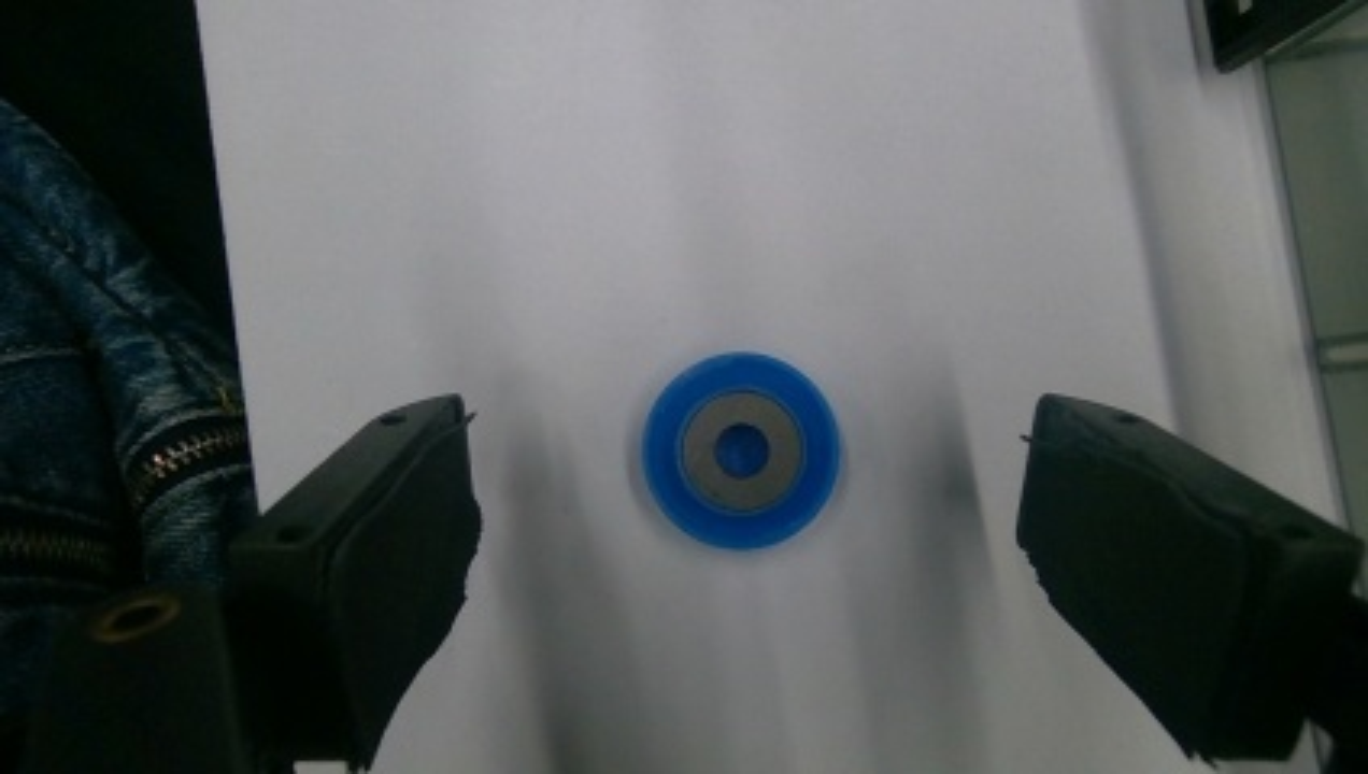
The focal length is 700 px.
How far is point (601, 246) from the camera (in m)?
0.113
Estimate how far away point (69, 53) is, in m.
0.194
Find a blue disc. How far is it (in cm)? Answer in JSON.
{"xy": [743, 440], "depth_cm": 10.5}
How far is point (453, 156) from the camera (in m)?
0.114
